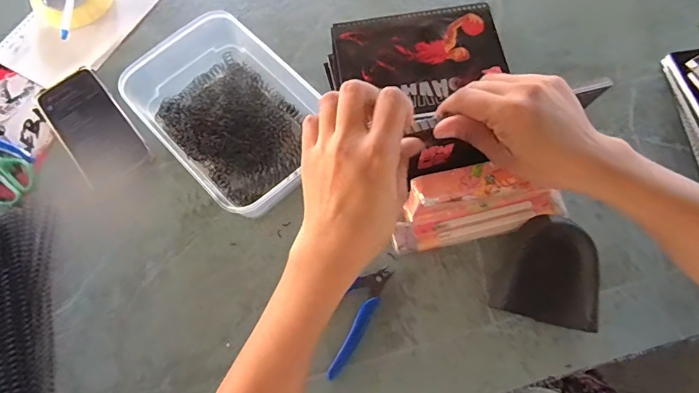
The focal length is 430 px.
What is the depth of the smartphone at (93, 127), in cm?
53.2
